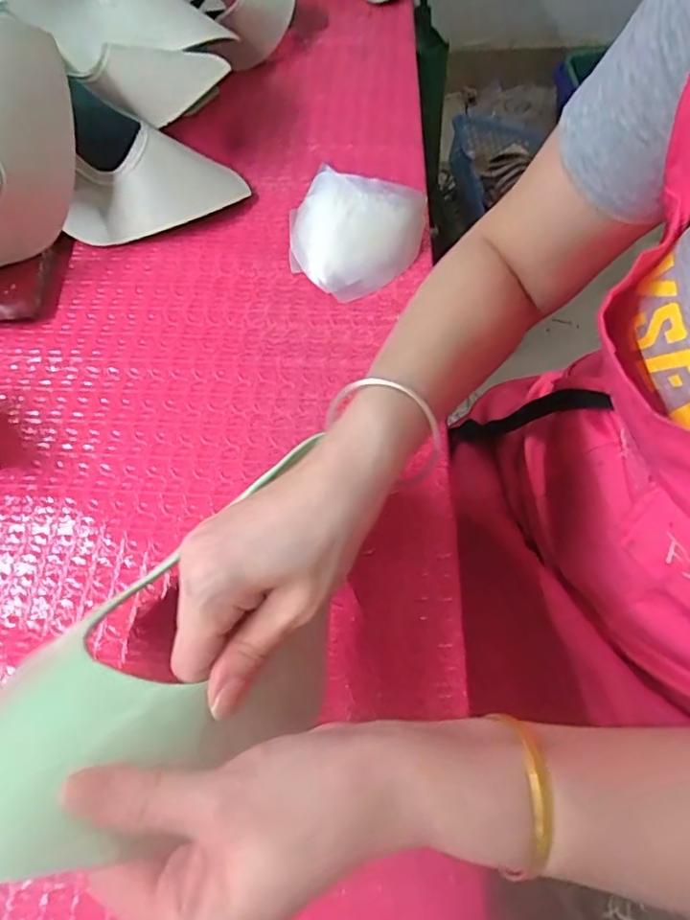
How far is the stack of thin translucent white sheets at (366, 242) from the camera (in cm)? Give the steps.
Endpoints: (289, 234), (424, 234)
Real size ≈ 10.6 cm
Apparent size = 424 - 289 = 135 px
Focal length ≈ 550 px
Distance = focal length * real size / apparent size = 550 * 10.6 / 135 = 43.2 cm
